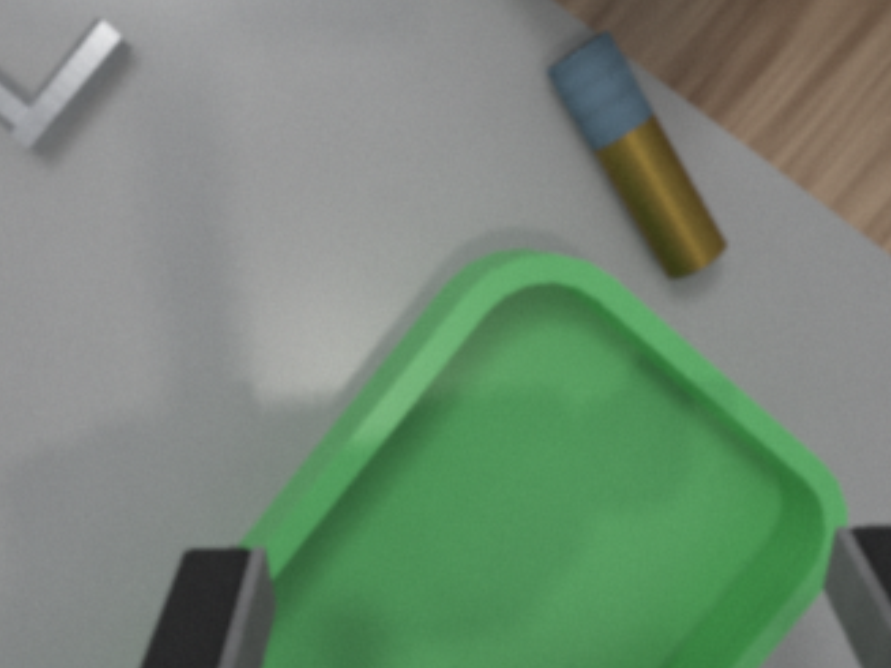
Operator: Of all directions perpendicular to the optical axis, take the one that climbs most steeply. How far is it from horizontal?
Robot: 12°
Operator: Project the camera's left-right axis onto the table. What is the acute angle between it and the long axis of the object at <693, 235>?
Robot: 56°
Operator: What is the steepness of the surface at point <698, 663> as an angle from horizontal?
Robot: 90°
